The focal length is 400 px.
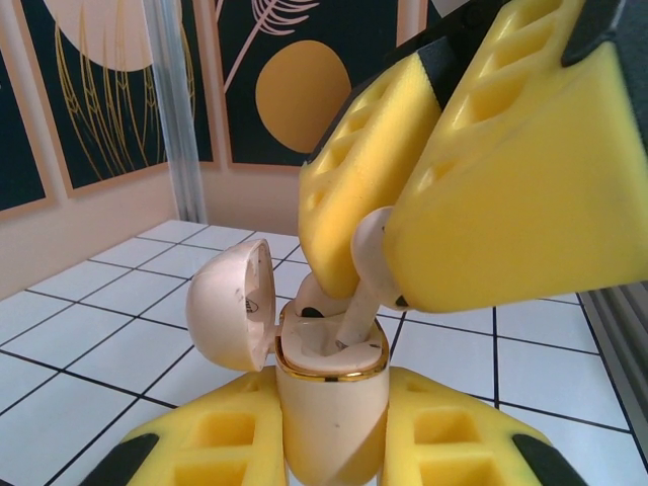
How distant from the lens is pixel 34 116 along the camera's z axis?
1.747 feet

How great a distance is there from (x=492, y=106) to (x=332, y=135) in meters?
0.05

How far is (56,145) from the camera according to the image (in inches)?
22.24

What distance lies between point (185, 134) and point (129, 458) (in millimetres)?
787

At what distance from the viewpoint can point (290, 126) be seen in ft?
2.31

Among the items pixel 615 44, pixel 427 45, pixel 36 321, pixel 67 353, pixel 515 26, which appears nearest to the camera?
pixel 615 44

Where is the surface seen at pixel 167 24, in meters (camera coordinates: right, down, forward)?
(-0.271, -0.386, 0.696)

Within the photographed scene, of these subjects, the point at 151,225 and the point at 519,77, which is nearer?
the point at 519,77

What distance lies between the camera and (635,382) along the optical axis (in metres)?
0.37

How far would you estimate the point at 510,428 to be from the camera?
63mm

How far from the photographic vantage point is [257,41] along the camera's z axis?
0.67 metres

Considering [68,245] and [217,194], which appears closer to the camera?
[68,245]

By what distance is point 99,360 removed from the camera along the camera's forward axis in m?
0.41

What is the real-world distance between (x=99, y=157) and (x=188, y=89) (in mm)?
213

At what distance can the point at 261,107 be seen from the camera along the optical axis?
0.71 meters

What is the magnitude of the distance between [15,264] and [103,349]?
227mm

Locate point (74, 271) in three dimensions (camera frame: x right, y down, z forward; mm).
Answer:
(-369, 40, 591)
